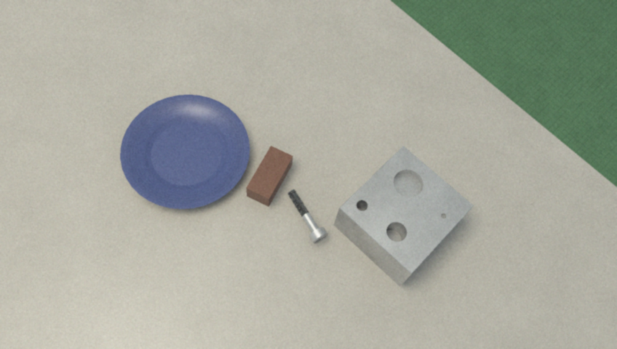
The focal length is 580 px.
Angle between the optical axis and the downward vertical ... 24°
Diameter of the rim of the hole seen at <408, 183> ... 3.1 cm
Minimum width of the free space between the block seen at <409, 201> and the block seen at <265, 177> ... 7.2 cm
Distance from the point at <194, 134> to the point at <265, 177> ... 10.2 cm
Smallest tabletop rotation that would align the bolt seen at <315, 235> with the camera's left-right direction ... 59°
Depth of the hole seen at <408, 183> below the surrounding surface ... 0.9 cm
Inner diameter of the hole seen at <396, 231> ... 2.1 cm
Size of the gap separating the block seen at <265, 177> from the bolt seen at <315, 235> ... 1.2 cm
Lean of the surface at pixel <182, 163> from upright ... 90°
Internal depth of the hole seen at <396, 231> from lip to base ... 2.5 cm
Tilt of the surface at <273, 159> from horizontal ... 0°
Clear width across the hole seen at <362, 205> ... 1.2 cm
